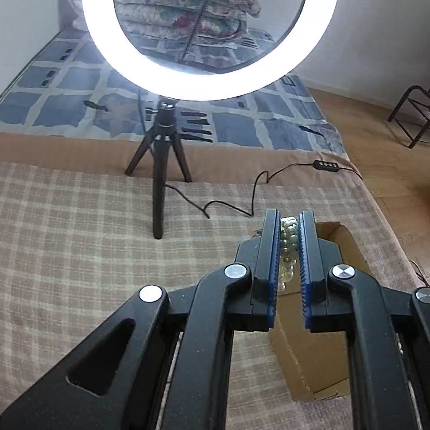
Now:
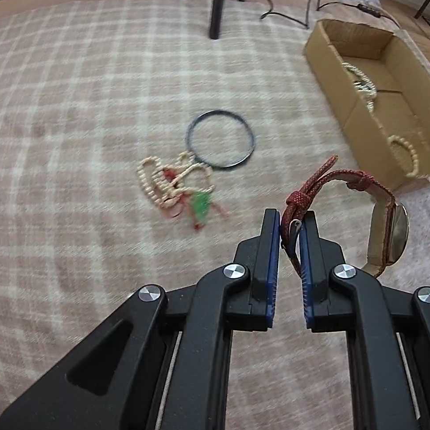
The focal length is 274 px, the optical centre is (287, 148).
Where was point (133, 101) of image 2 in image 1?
[89, 313]
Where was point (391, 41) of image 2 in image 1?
[337, 230]
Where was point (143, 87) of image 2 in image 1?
[96, 299]
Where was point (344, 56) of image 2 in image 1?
hidden
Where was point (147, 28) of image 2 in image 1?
[95, 222]
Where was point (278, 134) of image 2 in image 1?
hidden
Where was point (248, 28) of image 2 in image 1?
[190, 224]
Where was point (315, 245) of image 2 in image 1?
on the gripper
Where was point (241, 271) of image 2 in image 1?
on the gripper
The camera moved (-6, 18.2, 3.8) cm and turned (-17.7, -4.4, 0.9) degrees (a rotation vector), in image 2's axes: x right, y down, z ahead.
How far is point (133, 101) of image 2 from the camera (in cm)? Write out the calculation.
Match in image 1: (89, 313)
Lens distortion: too large to triangulate
Depth ≈ 26.0 cm
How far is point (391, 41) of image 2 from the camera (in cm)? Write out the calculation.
Match in image 1: (337, 230)
Lens distortion: too large to triangulate
Depth ≈ 42.8 cm
